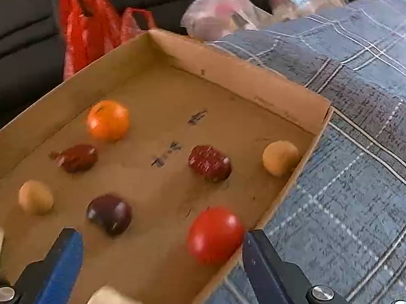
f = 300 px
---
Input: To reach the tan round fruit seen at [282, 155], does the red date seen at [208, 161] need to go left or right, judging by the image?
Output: right
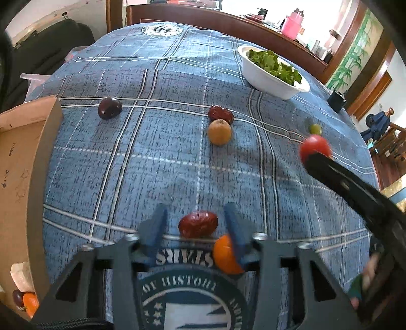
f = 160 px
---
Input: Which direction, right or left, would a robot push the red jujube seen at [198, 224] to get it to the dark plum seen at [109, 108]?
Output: left
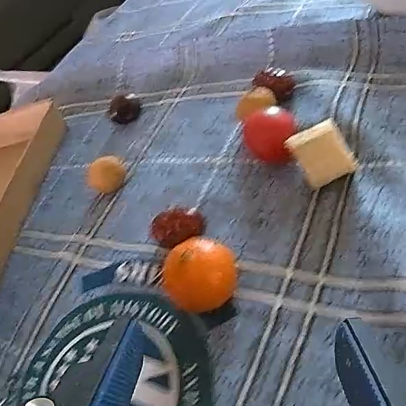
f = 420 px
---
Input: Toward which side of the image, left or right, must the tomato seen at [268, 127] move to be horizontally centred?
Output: left
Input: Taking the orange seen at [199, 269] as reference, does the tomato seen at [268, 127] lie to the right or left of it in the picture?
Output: right
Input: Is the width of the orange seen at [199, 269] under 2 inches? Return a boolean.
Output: true
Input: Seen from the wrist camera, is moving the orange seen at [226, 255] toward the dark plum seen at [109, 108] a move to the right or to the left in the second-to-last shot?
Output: left
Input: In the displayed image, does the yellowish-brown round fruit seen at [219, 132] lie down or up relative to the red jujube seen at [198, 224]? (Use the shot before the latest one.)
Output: up
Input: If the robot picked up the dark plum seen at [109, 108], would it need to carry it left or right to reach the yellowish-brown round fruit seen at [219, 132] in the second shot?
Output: right
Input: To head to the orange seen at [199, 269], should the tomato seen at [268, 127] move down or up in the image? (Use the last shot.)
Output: down
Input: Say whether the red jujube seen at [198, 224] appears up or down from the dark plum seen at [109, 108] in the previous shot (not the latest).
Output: down
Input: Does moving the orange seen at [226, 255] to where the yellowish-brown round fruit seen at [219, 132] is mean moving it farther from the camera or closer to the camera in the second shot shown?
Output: farther
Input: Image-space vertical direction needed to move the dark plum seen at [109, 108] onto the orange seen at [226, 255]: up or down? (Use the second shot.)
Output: down
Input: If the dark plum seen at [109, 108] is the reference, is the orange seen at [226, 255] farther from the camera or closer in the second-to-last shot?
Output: closer
